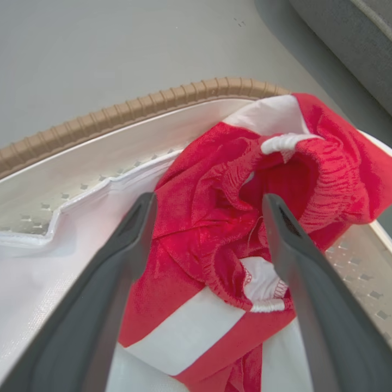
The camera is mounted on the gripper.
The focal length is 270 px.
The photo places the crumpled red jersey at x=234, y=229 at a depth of 17.5 cm.
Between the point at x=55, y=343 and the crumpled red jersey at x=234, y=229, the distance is 13.1 cm.
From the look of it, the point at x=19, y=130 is 29.0 cm from the camera.
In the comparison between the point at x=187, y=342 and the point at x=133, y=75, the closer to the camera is the point at x=187, y=342.
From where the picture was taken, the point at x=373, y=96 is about 34.8 cm away.
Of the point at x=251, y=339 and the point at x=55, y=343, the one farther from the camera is the point at x=251, y=339.
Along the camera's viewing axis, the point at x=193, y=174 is 17.6 cm out.
